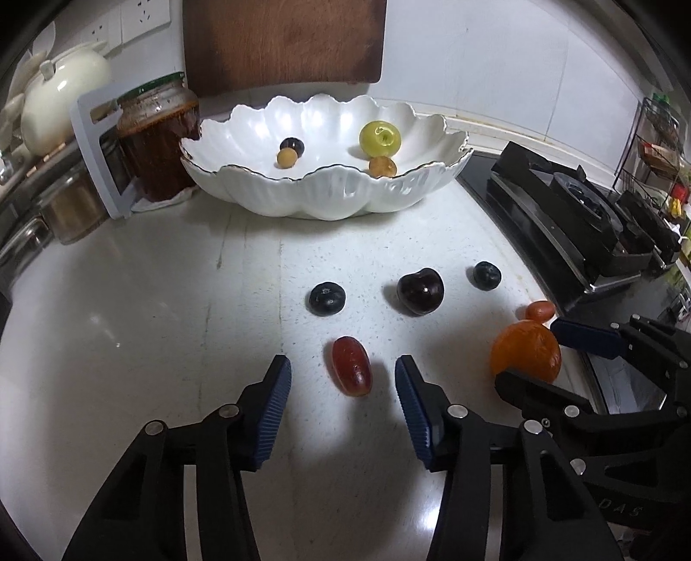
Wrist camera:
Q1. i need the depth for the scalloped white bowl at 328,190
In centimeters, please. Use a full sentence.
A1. From where the picture was taken, the scalloped white bowl at 328,190 is about 14.8cm away.

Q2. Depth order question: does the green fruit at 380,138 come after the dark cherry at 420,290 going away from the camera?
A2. Yes.

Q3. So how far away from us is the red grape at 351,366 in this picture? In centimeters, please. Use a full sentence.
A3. The depth of the red grape at 351,366 is 12.6cm.

